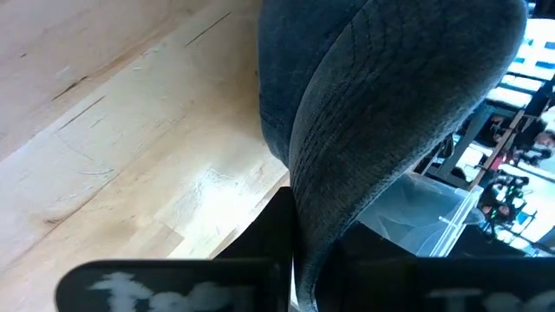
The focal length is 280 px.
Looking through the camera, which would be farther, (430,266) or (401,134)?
(401,134)

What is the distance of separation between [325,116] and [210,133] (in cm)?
13.3

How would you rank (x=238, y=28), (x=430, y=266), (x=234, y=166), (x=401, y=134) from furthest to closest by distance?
1. (x=234, y=166)
2. (x=238, y=28)
3. (x=401, y=134)
4. (x=430, y=266)

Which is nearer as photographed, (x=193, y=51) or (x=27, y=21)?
(x=27, y=21)

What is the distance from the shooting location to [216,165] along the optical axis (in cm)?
22.0

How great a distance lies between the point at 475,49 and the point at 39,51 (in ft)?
0.51

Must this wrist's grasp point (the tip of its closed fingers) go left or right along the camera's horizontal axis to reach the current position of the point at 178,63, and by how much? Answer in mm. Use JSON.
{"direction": "left", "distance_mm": 68}

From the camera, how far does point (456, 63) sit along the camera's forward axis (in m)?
0.06

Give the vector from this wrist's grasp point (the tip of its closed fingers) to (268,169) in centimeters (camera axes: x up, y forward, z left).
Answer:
(0.6, 16.1, 1.9)

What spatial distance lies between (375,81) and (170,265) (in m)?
0.06

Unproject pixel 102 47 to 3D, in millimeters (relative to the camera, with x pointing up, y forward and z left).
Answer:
(52, 133, 83)

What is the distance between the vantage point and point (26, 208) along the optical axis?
5.48 inches

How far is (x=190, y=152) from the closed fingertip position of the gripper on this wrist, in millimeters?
114

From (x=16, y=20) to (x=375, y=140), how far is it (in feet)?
0.46

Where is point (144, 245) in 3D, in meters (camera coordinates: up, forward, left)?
(-0.064, 0.202, 0.095)

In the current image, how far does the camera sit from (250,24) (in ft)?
0.61

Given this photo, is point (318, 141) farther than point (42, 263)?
No

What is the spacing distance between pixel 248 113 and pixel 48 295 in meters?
0.17

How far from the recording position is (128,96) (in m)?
0.15

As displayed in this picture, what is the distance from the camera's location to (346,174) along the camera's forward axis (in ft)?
0.24

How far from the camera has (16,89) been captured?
118mm

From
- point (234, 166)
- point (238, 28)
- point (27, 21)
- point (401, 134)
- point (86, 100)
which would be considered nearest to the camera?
point (401, 134)

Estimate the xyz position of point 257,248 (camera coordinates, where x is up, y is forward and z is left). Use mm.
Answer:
(-20, 63, 4)

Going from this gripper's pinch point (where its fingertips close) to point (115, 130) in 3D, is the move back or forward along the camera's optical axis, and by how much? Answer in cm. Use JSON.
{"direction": "forward", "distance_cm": 4.5}

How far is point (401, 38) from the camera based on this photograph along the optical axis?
2.79 inches

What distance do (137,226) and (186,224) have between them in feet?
0.13

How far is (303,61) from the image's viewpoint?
113 mm
